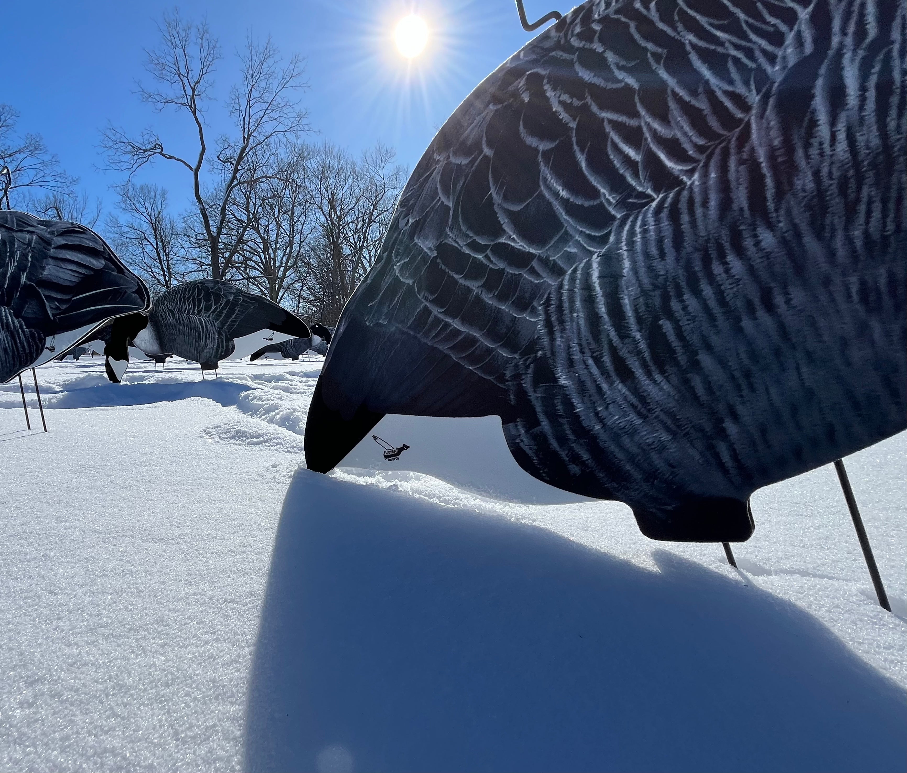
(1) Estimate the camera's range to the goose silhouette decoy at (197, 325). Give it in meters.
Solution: 1.798 meters.
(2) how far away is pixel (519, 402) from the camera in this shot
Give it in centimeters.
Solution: 52.3 centimeters.
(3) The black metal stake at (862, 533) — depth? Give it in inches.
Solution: 20.0 inches.
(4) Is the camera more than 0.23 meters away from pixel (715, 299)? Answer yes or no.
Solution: Yes.
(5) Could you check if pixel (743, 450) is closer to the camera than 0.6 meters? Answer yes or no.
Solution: Yes.
